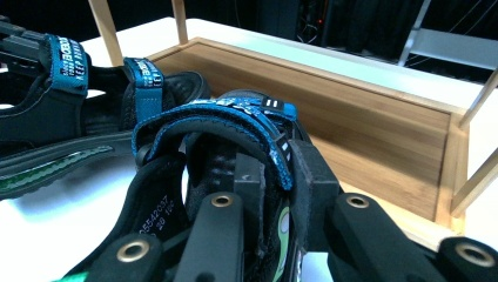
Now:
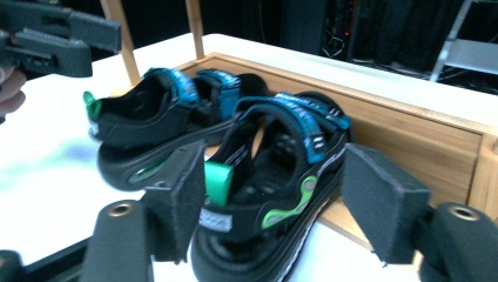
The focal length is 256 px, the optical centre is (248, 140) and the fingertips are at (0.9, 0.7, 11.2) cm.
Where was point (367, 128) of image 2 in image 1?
[353, 111]
